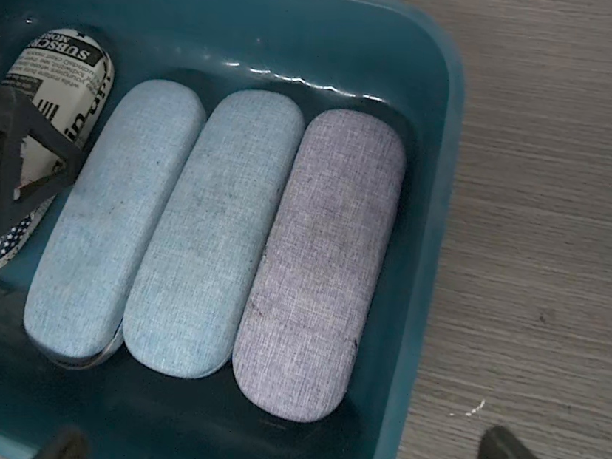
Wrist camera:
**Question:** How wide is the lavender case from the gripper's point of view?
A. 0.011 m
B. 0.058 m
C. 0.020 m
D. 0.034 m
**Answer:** B. 0.058 m

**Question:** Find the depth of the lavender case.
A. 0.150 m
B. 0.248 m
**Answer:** B. 0.248 m

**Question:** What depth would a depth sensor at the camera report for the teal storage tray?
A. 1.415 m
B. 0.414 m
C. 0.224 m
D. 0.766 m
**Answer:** C. 0.224 m

